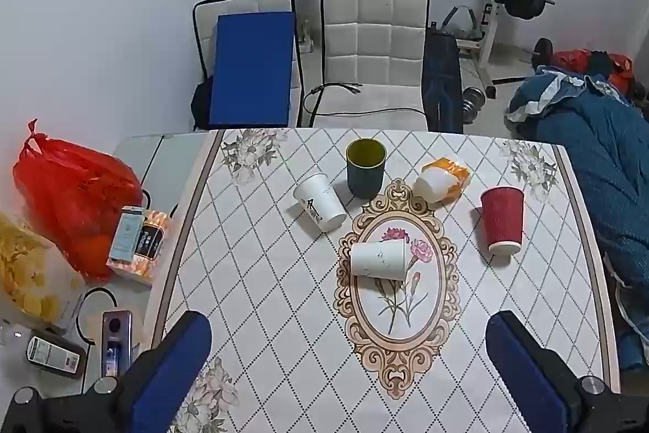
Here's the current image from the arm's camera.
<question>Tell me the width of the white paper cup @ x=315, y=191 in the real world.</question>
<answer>I'd say 6.1 centimetres.</answer>
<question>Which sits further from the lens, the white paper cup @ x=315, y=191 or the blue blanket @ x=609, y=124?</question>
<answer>The blue blanket, it's more distant.</answer>
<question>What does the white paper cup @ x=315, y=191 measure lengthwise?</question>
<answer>I'd put the white paper cup @ x=315, y=191 at 10.2 centimetres.</answer>
